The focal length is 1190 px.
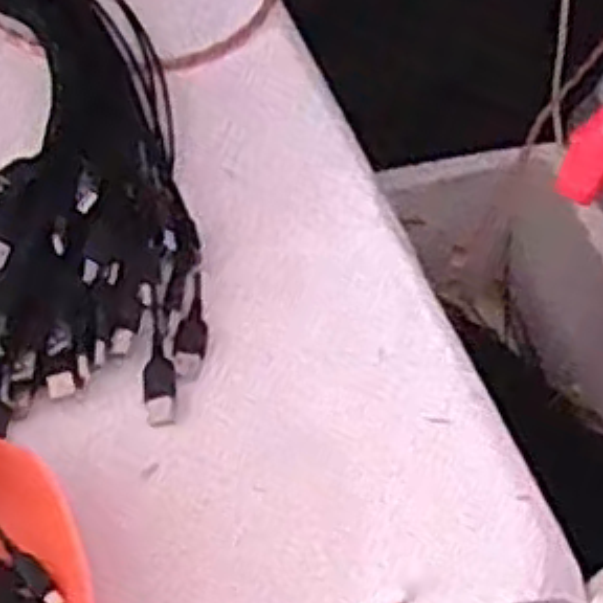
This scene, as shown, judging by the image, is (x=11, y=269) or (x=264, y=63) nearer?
(x=11, y=269)

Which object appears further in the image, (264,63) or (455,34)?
(455,34)

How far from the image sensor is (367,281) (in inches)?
24.07

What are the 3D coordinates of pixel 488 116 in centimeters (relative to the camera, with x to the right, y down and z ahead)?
(16.0, -15.8, 108.3)

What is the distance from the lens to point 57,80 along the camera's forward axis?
0.685 meters

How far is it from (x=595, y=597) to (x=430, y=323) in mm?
154

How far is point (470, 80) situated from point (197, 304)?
1.777 feet

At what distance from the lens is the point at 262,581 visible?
0.505 m

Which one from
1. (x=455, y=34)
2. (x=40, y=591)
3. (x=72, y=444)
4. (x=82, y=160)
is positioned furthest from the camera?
(x=455, y=34)

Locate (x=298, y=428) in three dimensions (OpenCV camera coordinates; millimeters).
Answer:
(-2, 59, 558)

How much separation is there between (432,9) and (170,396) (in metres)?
0.565

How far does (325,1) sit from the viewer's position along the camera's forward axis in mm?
972

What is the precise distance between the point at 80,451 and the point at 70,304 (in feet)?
0.251

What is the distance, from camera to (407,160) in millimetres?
1079

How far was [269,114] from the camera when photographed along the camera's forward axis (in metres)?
0.677

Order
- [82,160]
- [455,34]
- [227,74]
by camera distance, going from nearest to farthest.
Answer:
[82,160]
[227,74]
[455,34]

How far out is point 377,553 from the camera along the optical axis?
0.516 metres

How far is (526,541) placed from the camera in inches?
20.26

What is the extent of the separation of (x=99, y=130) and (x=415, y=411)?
23.3cm

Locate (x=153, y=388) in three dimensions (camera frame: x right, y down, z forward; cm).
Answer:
(-7.0, 4.1, 56.1)

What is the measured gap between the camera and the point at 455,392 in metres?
0.571

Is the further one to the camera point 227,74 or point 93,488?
point 227,74

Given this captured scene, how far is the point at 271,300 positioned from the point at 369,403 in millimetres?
75
